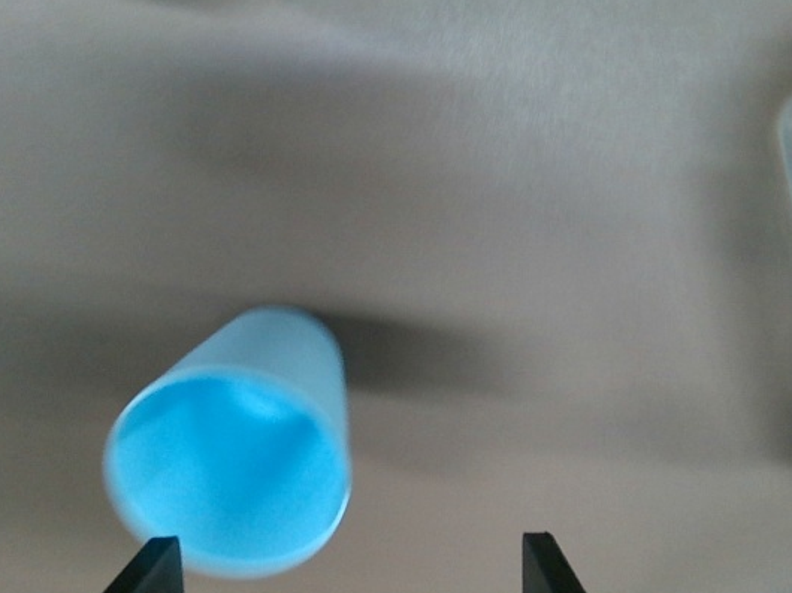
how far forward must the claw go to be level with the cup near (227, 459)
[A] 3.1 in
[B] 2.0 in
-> A
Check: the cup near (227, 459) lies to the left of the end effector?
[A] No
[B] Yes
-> B
